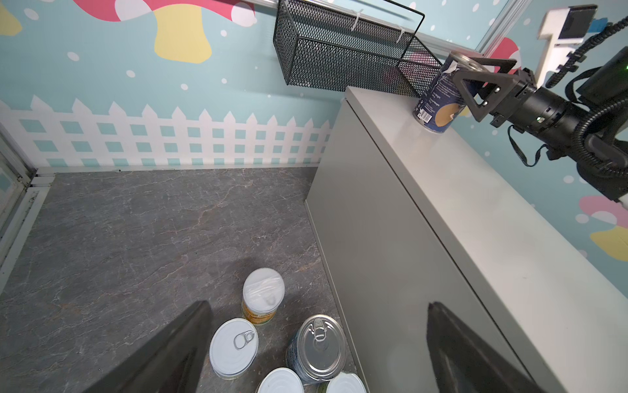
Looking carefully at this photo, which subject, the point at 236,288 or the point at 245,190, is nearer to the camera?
the point at 236,288

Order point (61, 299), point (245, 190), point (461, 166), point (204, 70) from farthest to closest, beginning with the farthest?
1. point (245, 190)
2. point (204, 70)
3. point (61, 299)
4. point (461, 166)

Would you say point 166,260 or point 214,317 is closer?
point 214,317

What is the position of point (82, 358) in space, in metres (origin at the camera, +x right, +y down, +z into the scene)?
(-0.369, 0.246, 0.344)

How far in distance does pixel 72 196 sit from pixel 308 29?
24.89 inches

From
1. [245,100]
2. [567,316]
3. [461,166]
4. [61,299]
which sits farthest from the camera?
[245,100]

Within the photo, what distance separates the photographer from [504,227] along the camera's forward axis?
0.28m

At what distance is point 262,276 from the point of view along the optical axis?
0.42 m

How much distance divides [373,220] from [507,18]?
73.9cm

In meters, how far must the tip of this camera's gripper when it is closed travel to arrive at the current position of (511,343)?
0.22

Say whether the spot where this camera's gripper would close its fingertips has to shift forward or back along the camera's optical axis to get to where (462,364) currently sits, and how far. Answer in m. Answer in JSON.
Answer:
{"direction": "back", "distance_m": 0.022}

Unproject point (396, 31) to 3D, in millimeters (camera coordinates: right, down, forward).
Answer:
(195, -370, 550)

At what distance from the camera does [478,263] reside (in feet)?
0.75

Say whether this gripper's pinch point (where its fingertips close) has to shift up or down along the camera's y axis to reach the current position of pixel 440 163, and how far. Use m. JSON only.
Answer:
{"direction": "up", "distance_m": 0.089}

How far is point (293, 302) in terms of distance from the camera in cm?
48.8

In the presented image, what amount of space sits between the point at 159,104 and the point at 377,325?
64.8 cm

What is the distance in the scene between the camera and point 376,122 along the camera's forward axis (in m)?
0.37

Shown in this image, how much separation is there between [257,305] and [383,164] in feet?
1.02

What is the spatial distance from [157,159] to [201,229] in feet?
0.84

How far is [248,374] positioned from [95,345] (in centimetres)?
25.0

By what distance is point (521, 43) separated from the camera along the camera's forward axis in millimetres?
634

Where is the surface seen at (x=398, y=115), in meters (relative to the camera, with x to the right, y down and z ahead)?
(0.151, -0.129, 0.411)

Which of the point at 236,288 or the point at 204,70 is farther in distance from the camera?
the point at 204,70

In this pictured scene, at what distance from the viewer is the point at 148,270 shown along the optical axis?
0.44 m

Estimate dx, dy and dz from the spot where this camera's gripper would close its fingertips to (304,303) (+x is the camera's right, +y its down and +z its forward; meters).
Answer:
(-0.030, 0.188, 0.399)

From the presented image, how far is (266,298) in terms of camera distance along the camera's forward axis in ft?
1.30

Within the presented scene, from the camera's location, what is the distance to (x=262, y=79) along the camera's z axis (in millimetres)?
565
